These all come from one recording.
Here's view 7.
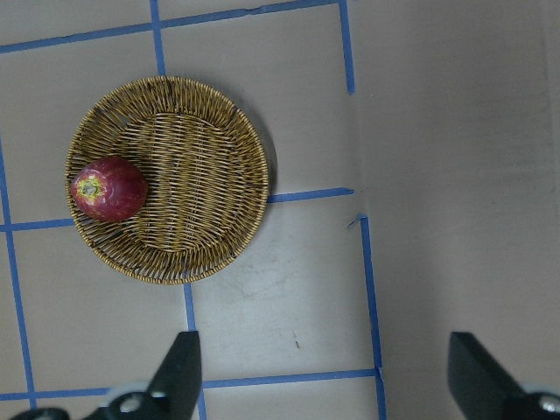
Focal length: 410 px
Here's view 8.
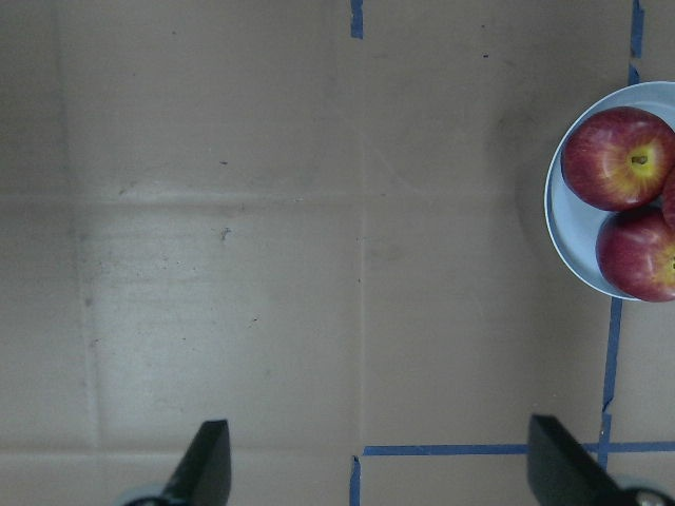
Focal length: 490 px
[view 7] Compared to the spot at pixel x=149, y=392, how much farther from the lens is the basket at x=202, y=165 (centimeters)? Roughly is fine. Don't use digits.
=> forty-one centimetres
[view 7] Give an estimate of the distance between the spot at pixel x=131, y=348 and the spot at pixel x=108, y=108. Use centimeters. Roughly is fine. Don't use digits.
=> thirty-one centimetres
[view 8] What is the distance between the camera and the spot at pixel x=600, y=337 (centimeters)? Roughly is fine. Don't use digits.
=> forty-five centimetres
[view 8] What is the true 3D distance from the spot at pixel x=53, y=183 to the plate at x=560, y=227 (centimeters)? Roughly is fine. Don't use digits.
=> forty-four centimetres
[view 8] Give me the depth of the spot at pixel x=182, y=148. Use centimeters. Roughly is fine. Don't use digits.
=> forty-two centimetres
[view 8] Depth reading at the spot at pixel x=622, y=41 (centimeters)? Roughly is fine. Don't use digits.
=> forty-one centimetres
